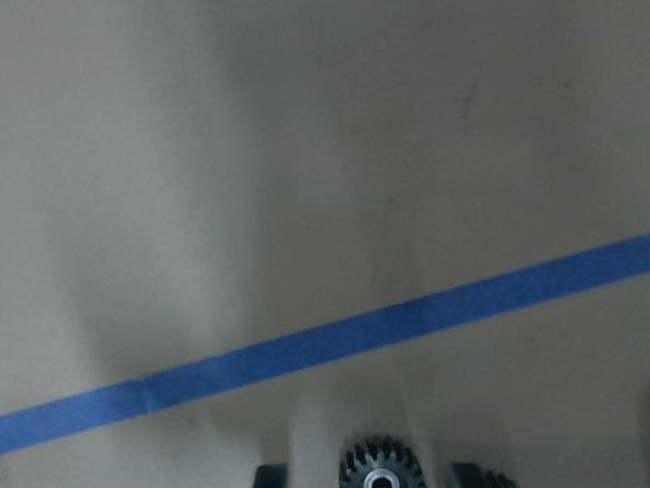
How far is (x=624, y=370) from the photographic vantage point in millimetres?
170

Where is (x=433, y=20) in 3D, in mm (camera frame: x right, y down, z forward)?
(27, -55, 161)

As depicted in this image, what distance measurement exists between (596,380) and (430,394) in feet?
0.145

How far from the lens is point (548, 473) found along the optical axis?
6.76 inches

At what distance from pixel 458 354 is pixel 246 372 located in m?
0.056

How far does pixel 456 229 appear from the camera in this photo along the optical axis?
0.543 feet

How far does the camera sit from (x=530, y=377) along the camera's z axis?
169 millimetres

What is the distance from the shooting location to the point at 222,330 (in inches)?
6.53

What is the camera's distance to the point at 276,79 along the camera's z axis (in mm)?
161

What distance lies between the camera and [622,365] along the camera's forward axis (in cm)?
17.0

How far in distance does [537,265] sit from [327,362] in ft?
0.196

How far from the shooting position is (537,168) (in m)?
0.165

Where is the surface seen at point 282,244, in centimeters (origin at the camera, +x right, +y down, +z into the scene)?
(-1.1, 0.0, 16.5)

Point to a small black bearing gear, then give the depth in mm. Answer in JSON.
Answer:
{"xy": [383, 487], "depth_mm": 166}

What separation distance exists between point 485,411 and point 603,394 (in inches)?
1.24
